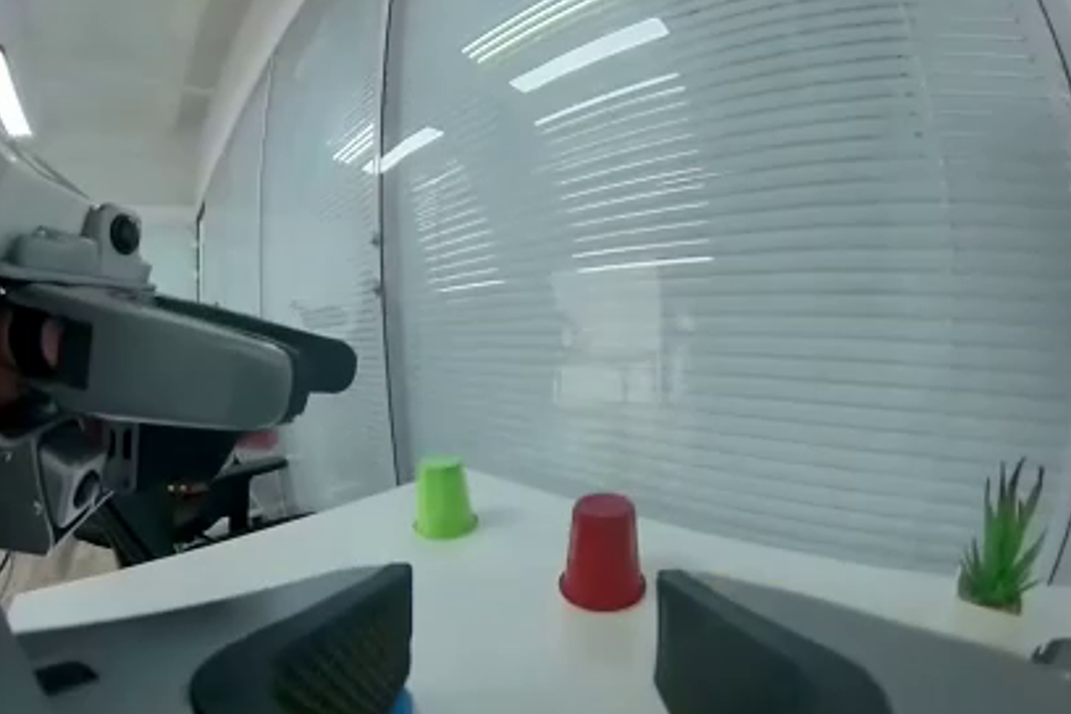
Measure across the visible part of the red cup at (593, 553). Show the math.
Physical span ≈ 5.8 cm
Opposite edges: (565, 553), (639, 553)
Apparent span = 639 - 565 = 74 px
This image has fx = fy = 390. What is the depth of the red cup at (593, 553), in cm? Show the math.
Depth = focal length · physical span / apparent span = 390 · 5.8 / 74 = 30.6 cm
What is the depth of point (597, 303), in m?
0.51
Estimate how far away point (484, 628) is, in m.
0.27
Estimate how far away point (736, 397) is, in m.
0.42
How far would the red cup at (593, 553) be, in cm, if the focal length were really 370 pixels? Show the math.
Depth = focal length · physical span / apparent span = 370 · 5.8 / 74 = 29.0 cm
